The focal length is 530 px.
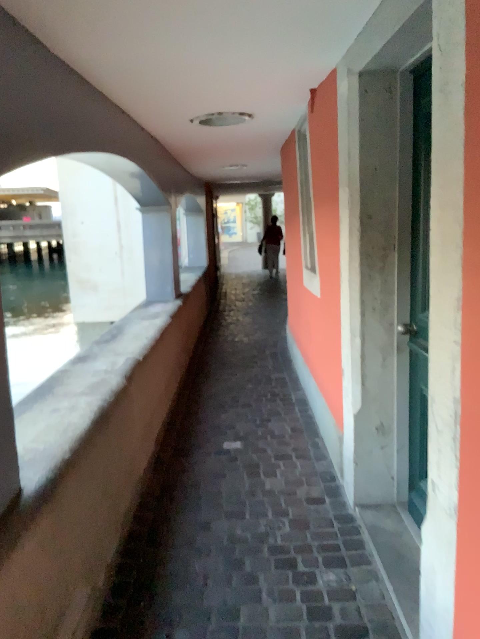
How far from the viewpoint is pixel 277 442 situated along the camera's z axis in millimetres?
3195

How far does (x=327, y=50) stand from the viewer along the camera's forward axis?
209 cm

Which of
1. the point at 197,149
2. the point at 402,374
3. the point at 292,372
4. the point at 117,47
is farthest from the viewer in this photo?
the point at 197,149

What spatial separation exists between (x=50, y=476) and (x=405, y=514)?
1.54 metres

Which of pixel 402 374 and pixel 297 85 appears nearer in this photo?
pixel 402 374

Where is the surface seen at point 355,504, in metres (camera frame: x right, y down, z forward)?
(0.53, 0.87, 2.43)

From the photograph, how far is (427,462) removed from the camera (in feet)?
4.59

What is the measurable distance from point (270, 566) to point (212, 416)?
160 centimetres

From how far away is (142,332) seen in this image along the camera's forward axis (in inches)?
138

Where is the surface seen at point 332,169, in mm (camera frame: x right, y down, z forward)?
(453, -692, 2586)

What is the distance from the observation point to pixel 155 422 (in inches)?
120

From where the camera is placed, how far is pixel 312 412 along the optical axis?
3.33 meters

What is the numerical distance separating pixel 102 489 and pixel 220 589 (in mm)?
572

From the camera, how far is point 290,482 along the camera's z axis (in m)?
2.71

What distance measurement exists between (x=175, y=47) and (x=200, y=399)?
2.59 meters

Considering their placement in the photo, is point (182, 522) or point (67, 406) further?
point (182, 522)

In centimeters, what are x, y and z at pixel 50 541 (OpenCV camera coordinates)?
(-54, 65, 152)

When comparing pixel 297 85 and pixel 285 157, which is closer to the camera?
pixel 297 85

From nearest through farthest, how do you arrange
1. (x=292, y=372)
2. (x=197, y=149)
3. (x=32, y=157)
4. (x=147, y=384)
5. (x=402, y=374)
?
1. (x=32, y=157)
2. (x=402, y=374)
3. (x=147, y=384)
4. (x=292, y=372)
5. (x=197, y=149)

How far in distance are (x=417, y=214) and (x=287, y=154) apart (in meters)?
2.61

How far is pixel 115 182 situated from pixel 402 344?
8.02ft

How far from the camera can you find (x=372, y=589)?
1938 millimetres

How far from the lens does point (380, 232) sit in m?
2.24
